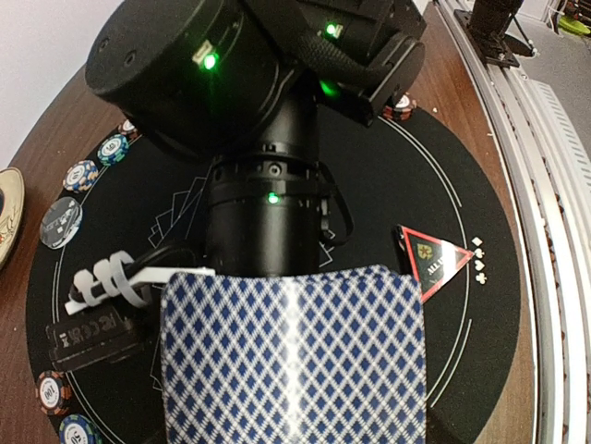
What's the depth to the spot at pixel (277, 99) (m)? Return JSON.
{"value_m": 0.110}
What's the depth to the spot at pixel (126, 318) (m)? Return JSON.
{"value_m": 0.118}
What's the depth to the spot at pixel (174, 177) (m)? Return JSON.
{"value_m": 0.286}
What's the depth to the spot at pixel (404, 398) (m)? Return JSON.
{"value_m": 0.058}
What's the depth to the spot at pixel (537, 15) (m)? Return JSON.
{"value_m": 0.466}
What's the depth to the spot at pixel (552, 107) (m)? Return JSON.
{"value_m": 0.313}
